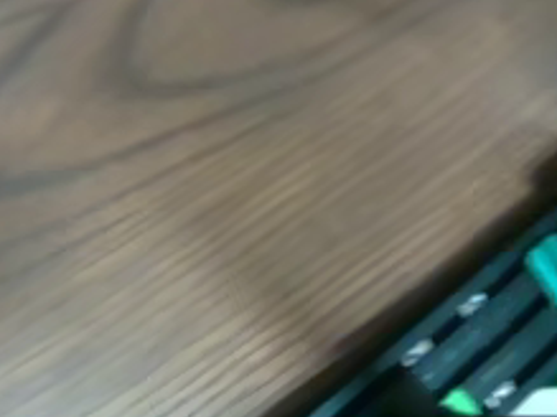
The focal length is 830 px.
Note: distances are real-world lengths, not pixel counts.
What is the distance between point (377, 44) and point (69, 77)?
16.2 cm

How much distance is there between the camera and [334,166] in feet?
1.327

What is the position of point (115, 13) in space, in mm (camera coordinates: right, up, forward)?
(-75, 89, 372)

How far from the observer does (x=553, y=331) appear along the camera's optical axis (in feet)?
1.359

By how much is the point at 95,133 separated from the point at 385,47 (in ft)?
0.533

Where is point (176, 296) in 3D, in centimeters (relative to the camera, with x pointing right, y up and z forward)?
(-4.5, -3.8, 35.4)

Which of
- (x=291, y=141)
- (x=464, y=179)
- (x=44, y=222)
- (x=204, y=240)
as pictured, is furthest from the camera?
(x=464, y=179)

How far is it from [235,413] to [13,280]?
0.361ft

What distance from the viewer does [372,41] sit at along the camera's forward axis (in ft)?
1.417

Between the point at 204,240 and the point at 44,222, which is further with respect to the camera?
the point at 204,240

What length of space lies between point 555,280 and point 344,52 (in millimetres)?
150

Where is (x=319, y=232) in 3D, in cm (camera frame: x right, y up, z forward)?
(1.7, -1.1, 39.2)

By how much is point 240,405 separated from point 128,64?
159mm

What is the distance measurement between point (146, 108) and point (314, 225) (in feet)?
0.312

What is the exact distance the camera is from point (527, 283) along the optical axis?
16.36 inches

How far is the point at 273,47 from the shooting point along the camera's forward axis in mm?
405

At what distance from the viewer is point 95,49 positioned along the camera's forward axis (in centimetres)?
36.3

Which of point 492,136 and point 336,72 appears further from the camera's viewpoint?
point 492,136

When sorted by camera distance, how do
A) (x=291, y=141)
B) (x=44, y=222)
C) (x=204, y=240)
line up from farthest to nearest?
(x=291, y=141) → (x=204, y=240) → (x=44, y=222)

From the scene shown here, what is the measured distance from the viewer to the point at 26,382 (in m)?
0.318

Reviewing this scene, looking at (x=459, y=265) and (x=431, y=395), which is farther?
(x=459, y=265)

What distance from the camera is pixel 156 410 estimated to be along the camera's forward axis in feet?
1.112

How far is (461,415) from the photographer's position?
0.329 meters
